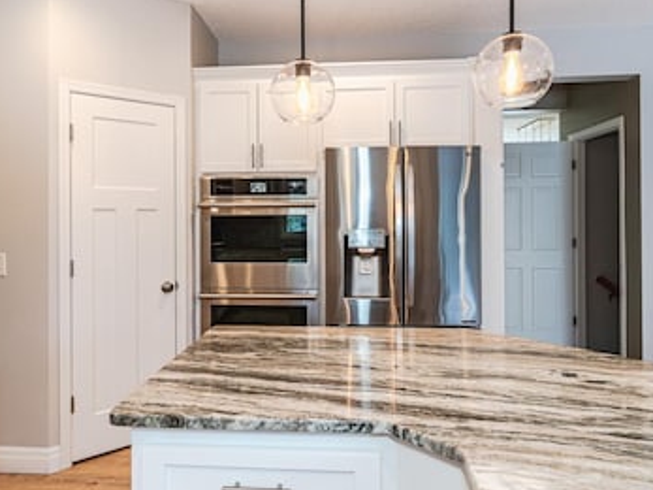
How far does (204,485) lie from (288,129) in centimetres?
259

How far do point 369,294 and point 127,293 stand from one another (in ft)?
4.65

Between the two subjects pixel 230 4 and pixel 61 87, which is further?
pixel 230 4

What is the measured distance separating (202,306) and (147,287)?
0.38 m

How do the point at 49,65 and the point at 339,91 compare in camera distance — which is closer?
the point at 49,65

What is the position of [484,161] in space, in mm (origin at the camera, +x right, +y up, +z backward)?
(957, 522, -3543)

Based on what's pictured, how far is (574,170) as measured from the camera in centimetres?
486

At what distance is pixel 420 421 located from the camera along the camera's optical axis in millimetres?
1225

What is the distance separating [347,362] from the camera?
1715mm

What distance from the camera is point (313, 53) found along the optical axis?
4146mm

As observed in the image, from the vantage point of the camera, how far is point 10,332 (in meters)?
2.83

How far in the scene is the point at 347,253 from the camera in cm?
344

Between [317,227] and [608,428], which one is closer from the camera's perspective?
[608,428]

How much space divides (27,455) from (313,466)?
2290 millimetres

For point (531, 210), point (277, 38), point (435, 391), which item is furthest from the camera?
point (531, 210)

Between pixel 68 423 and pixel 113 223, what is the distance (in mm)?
1081

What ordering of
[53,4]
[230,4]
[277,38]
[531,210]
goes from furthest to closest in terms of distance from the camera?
[531,210] → [277,38] → [230,4] → [53,4]

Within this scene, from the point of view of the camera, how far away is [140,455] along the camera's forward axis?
1.26 meters

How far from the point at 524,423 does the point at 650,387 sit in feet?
1.61

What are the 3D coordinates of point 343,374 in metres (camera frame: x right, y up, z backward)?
(0.04, -0.35, -1.59)

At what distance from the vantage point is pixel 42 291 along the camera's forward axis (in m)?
2.82

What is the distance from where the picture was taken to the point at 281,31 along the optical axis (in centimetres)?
394

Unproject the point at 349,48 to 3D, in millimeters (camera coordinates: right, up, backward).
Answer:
(155, 1454, -4113)
